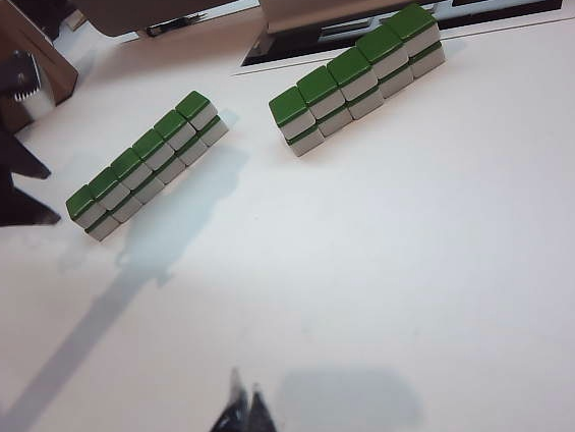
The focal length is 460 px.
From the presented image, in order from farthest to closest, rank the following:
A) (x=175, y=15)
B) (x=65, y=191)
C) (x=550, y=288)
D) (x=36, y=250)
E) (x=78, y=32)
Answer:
(x=78, y=32) → (x=175, y=15) → (x=65, y=191) → (x=36, y=250) → (x=550, y=288)

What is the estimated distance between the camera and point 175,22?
823 mm

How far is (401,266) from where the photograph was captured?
0.328 meters

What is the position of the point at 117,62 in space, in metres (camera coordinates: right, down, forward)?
(-0.315, -0.284, 0.862)

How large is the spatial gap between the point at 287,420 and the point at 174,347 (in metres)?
0.128

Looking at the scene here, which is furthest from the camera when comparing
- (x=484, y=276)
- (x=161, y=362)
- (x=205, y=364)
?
(x=161, y=362)

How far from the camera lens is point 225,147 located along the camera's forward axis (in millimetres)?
526

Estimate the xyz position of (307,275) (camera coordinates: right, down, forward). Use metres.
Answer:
(0.016, 0.047, 0.363)

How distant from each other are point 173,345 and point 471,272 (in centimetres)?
24.3

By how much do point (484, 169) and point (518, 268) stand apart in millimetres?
85

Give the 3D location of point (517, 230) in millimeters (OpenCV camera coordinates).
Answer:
(150, 10, 302)

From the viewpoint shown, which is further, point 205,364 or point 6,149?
point 6,149

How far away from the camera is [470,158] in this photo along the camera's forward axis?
35.2 cm

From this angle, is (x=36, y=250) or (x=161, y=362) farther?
(x=36, y=250)

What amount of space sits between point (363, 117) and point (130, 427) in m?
0.331

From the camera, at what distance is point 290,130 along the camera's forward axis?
0.429 meters

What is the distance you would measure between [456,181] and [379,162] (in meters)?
0.072

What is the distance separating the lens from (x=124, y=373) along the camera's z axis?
39.9 centimetres

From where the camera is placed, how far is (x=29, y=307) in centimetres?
53.0

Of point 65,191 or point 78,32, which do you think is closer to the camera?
point 65,191

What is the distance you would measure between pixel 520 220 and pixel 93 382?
14.53 inches

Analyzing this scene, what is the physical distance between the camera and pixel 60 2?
1239 millimetres

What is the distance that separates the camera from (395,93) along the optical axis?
0.438 m
